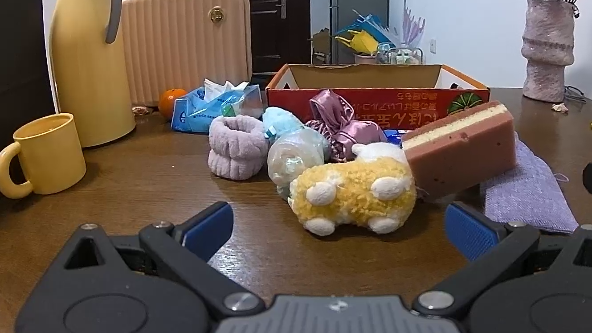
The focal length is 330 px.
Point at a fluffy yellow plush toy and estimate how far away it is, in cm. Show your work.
Location: (369, 191)
Edge pixels: (290, 192), (414, 186)
Span in pixels = √((414 − 290)² + (192 − 186)²) = 124 px
Real span ≈ 10.1 cm
Depth = focal length × real span / span in pixels = 330 × 10.1 / 124 = 26.9 cm
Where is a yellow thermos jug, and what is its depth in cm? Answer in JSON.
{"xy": [85, 45], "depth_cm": 37.9}
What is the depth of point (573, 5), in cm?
59.3
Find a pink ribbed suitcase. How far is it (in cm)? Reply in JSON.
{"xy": [184, 34], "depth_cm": 56.3}
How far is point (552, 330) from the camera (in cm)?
4.4
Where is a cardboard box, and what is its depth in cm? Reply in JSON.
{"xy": [404, 97], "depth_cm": 45.9}
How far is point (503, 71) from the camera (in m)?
1.236
